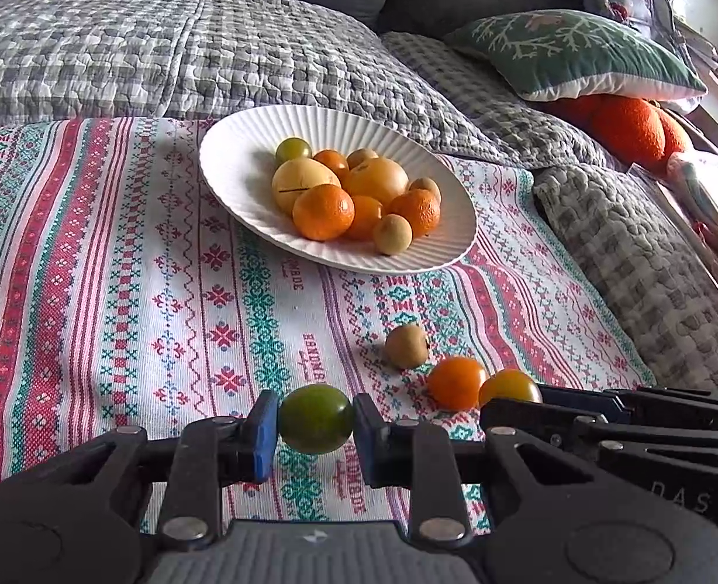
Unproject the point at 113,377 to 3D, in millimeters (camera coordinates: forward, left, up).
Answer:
(179, 115, -40)

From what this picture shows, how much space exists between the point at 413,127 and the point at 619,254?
0.832 ft

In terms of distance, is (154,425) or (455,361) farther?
(455,361)

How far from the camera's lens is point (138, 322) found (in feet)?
0.675

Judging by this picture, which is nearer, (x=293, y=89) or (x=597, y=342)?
(x=597, y=342)

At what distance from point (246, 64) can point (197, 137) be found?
10.4 cm

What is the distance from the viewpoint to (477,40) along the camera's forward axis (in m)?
0.648

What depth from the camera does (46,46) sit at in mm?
291

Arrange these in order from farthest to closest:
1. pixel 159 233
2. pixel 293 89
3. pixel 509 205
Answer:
pixel 509 205 > pixel 293 89 > pixel 159 233

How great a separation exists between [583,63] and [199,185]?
1.805 ft

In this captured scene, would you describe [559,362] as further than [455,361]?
Yes

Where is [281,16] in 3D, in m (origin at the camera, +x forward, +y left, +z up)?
(0.603, 0.115, 0.453)

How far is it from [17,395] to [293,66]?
0.386 m

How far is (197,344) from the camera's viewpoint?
0.218 m

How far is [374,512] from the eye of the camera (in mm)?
189

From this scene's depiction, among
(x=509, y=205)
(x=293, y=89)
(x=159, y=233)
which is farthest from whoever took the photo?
(x=509, y=205)

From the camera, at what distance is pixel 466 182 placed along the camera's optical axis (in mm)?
421

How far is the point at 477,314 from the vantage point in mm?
301

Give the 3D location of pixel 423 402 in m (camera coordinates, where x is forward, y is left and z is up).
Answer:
(0.242, -0.037, -0.063)

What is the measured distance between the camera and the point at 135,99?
0.327m

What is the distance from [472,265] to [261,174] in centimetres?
17.8

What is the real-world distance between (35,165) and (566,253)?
1.633 ft

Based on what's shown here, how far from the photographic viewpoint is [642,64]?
19.42 inches
